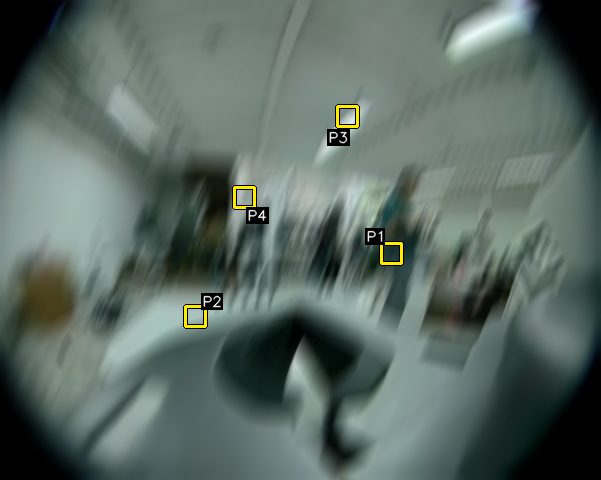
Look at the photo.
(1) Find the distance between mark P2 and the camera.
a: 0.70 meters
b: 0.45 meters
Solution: a
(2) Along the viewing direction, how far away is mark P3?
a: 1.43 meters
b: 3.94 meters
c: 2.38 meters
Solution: a
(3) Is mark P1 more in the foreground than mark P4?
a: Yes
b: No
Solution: a
